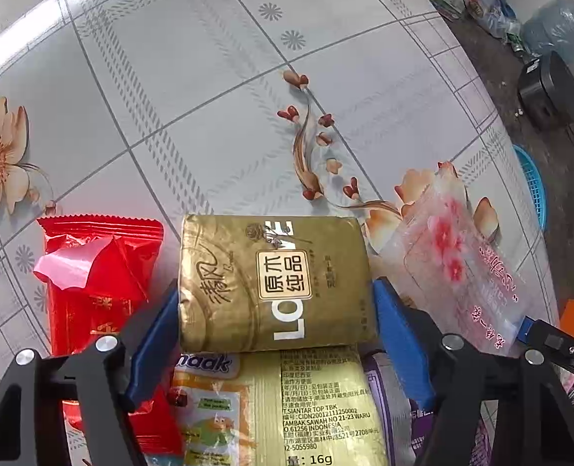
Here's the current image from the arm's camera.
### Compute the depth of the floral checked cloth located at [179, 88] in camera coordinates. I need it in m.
The floral checked cloth located at [179, 88] sits about 0.138m away.

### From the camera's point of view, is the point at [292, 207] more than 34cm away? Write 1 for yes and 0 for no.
0

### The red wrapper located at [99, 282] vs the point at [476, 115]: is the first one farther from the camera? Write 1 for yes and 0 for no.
0

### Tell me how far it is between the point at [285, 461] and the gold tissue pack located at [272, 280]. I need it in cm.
Around 6.8cm.

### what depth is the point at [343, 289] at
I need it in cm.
Close to 11.0cm.

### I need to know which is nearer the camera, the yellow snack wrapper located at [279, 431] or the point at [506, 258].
The yellow snack wrapper located at [279, 431] is nearer the lens.

